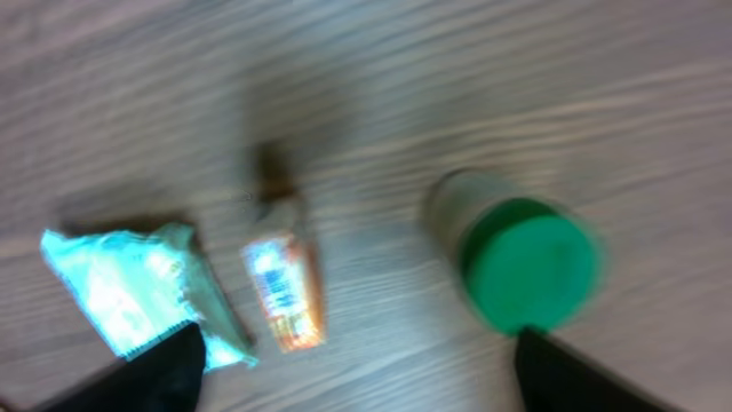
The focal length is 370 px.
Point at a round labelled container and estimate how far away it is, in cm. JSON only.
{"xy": [519, 247], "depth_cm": 16.6}
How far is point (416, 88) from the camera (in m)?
0.218
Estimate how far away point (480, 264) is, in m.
0.167
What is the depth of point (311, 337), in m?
0.208
